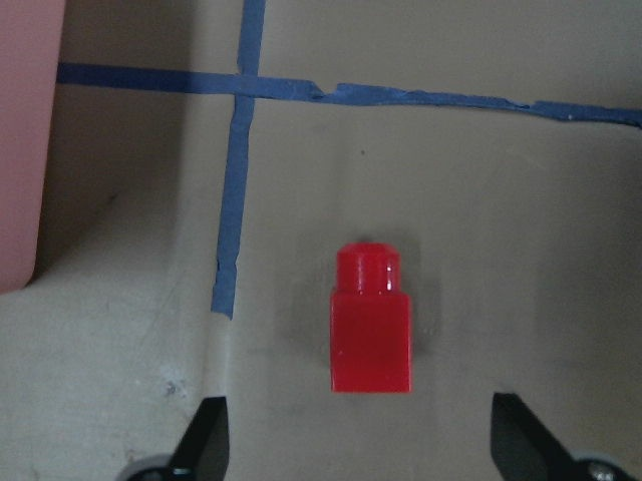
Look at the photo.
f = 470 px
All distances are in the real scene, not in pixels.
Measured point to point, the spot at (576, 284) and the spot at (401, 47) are 13 cm apart.
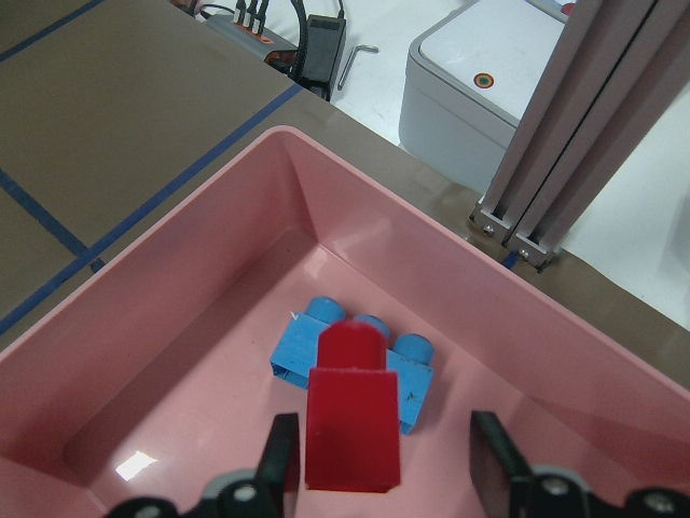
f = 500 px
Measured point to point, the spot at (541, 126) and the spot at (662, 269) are 25 cm apart.
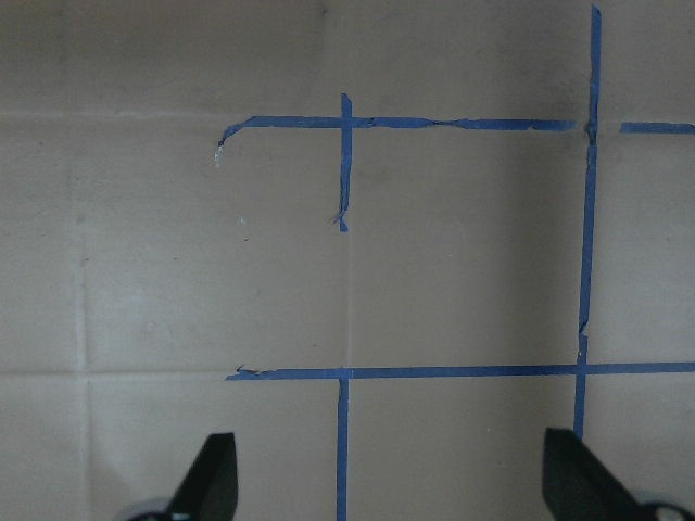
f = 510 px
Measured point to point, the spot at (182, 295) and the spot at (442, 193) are 27 cm apart.
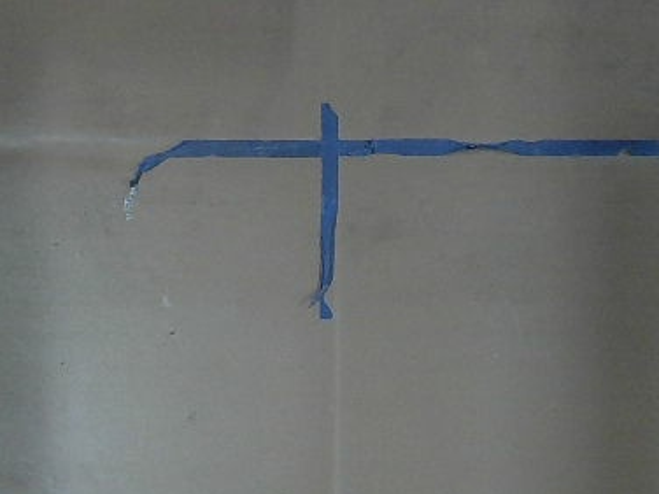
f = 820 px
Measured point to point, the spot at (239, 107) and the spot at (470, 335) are 20 cm apart.
